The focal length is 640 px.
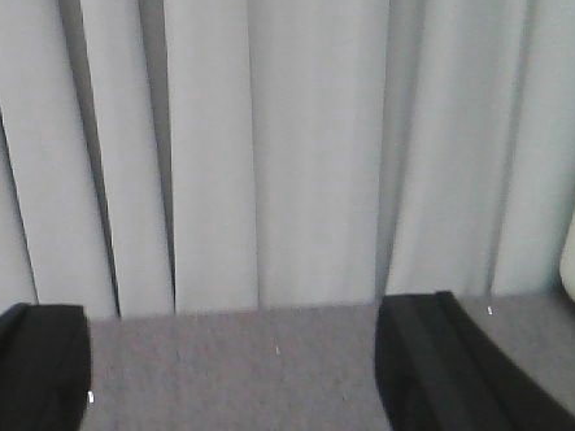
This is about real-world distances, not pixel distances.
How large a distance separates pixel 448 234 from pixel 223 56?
0.32 meters

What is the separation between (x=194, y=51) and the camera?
22.84 inches

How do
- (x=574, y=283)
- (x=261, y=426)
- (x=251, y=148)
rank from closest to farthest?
(x=261, y=426) < (x=251, y=148) < (x=574, y=283)

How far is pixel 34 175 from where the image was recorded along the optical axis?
602 millimetres

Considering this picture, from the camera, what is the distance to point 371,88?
636 mm

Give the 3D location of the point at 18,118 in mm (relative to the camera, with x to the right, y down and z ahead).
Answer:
(-249, -89, 574)

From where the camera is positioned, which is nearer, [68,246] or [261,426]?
[261,426]

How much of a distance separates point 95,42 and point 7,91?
0.308ft

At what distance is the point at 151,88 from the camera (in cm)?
60.3

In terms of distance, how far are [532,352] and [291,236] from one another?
0.27 m

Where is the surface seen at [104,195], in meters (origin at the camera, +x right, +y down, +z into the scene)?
(-0.184, -0.020, 0.634)

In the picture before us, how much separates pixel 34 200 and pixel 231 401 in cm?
27.0

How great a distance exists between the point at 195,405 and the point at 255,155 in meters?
0.25

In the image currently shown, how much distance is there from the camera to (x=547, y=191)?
2.325 feet

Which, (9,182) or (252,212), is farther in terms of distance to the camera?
(252,212)

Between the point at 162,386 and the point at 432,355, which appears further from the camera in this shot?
the point at 162,386

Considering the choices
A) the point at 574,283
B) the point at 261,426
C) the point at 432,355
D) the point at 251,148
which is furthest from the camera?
the point at 574,283

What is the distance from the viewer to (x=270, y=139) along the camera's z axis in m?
0.66

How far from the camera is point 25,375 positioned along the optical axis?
0.09m

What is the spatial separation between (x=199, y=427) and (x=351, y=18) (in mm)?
394

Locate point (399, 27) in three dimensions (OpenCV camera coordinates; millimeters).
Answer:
(109, -184, 633)

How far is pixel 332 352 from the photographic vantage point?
2.187 feet

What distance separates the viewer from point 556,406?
0.286 feet
